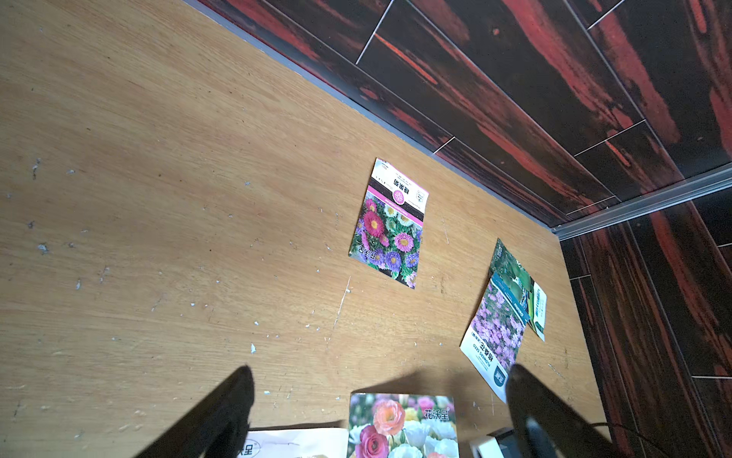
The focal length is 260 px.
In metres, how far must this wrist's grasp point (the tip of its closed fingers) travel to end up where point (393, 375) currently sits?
0.244

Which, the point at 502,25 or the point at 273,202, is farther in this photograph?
the point at 502,25

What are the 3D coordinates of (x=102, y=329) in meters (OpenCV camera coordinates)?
(-0.205, 0.068, 0.193)

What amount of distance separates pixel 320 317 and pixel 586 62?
0.490m

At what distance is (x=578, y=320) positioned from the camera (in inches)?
24.82

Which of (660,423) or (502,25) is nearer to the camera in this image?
(502,25)

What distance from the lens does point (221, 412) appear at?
76mm

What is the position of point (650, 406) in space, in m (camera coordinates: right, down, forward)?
(0.579, 0.343, 0.537)

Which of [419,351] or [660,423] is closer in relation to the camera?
[419,351]

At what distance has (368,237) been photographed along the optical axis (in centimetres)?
35.9

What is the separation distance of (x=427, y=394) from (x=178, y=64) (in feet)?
1.561

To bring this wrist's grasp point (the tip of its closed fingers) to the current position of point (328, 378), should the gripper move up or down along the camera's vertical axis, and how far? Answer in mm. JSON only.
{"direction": "down", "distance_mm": 93}

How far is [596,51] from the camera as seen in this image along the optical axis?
13.99 inches

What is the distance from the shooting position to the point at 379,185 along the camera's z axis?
403 millimetres

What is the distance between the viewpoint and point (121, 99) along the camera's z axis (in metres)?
0.250

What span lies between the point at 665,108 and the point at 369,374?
0.607 meters

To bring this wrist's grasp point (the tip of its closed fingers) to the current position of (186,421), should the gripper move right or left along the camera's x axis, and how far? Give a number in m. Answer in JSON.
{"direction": "left", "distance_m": 0.050}

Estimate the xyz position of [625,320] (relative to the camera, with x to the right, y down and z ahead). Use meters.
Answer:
(0.593, 0.195, 0.608)

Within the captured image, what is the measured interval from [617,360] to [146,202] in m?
0.910

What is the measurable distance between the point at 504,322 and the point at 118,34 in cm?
63.1

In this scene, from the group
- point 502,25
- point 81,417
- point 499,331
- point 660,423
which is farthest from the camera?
point 660,423

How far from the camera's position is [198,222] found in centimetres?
25.1

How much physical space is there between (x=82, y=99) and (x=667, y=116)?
2.593 ft

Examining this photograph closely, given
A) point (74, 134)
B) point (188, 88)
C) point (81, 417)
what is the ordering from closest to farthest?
point (81, 417) → point (74, 134) → point (188, 88)

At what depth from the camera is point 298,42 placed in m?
0.378

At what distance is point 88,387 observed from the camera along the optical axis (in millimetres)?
180

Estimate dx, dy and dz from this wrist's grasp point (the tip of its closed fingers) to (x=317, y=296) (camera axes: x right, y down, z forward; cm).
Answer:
(-6.5, 1.8, 19.6)
